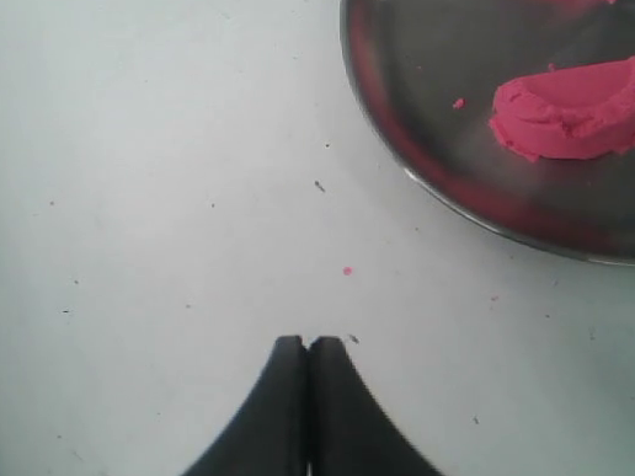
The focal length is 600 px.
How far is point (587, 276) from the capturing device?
258 millimetres

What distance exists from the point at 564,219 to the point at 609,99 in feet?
0.172

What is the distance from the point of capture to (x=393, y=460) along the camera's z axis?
7.6 cm

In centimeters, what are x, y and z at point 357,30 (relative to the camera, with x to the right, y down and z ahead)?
(2.1, -10.7, 31.1)

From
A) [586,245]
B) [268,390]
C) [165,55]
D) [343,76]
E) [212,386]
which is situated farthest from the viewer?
[165,55]

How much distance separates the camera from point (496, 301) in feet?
0.861

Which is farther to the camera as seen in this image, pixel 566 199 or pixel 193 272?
pixel 193 272

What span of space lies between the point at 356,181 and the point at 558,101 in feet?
0.309

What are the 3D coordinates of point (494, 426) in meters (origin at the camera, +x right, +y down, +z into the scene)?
(0.070, 0.075, 0.248)

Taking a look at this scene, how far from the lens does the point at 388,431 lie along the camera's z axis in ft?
0.276

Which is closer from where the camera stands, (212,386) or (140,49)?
(212,386)

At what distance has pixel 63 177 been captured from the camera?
13.03 inches

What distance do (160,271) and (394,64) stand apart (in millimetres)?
156

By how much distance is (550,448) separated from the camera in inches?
9.54

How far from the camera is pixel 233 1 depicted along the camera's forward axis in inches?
13.39

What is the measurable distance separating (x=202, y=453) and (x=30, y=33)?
10.71 inches

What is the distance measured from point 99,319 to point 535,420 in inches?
8.05

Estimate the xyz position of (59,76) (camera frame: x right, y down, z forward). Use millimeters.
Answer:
(-152, -95, 353)

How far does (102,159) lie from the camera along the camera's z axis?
32.9 centimetres

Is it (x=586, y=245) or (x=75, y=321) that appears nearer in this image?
(x=586, y=245)

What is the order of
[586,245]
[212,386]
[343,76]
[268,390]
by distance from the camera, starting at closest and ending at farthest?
[268,390] < [586,245] < [212,386] < [343,76]

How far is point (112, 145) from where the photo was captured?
330mm
